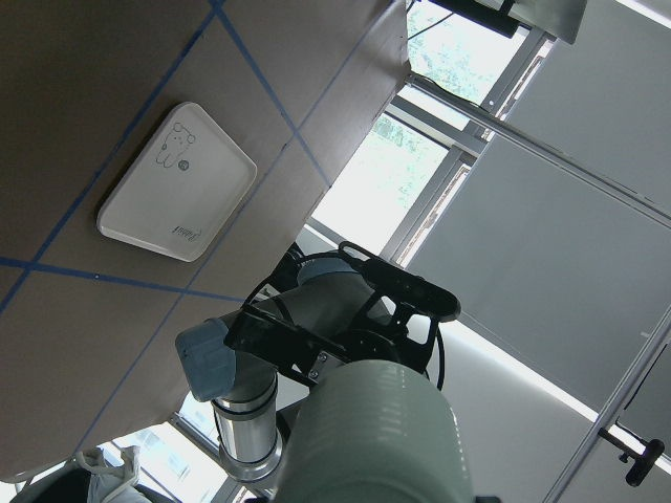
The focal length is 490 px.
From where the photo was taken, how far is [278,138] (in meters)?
0.947

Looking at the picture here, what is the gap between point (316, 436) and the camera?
0.516ft

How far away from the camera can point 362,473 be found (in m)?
0.133

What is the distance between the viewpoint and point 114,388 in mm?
983

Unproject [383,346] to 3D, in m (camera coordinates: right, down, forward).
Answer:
(0.034, 0.066, 0.346)

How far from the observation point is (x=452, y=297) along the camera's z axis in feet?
1.223

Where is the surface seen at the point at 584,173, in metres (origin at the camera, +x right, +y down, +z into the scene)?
(0.659, -0.212, 1.286)

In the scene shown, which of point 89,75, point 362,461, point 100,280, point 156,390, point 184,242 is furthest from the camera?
point 156,390

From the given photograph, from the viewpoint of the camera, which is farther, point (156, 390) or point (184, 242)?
point (156, 390)

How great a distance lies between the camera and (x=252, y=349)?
33.0cm

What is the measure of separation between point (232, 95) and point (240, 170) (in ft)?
0.567

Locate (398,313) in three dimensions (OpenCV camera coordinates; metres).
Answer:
(0.051, 0.048, 0.390)

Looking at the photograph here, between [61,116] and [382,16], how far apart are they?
71.7cm

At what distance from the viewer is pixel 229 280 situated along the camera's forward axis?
1.148 m

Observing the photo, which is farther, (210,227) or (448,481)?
(210,227)

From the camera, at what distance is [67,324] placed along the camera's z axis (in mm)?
731

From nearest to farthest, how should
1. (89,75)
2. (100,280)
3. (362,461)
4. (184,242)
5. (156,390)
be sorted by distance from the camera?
(362,461) < (89,75) < (100,280) < (184,242) < (156,390)

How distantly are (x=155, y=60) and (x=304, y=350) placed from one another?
43.2cm

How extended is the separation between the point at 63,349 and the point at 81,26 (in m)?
0.502

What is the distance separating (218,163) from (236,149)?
0.044m

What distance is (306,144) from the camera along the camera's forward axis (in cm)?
106.5

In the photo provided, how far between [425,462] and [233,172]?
790 mm

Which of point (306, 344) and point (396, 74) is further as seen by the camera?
point (396, 74)
